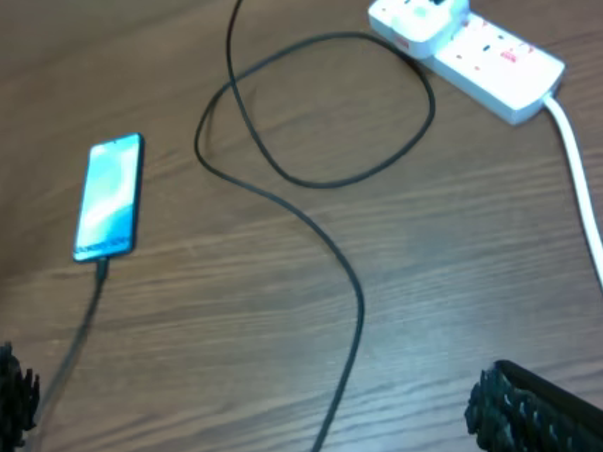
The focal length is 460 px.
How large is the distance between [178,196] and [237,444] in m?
0.255

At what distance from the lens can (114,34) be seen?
2.160 ft

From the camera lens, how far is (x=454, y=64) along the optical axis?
1.425ft

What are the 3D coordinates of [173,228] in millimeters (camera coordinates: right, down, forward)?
(-134, 3, 470)

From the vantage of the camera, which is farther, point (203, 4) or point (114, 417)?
point (203, 4)

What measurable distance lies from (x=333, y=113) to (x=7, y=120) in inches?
19.71

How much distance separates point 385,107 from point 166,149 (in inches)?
9.84

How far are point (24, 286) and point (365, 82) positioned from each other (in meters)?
0.438

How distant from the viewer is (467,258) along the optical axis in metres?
0.379

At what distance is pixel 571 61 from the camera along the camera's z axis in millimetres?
431

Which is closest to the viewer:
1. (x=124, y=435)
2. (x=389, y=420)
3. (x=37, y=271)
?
(x=389, y=420)

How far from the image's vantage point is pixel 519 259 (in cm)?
36.8

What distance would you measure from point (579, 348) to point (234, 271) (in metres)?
0.276

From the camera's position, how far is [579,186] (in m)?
0.374

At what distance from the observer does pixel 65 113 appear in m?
0.609

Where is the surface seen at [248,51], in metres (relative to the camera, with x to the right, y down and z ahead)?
(-0.066, -0.217, 0.558)

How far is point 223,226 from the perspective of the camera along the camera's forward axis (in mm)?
456

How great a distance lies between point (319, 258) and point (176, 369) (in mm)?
161

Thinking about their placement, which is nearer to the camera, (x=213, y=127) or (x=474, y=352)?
(x=474, y=352)

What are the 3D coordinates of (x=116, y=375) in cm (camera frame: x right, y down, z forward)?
(-17.3, 13.9, 41.6)

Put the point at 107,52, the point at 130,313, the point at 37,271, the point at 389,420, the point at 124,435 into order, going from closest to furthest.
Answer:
1. the point at 389,420
2. the point at 124,435
3. the point at 130,313
4. the point at 37,271
5. the point at 107,52

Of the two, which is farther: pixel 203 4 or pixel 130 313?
pixel 203 4

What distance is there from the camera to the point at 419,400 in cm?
34.3
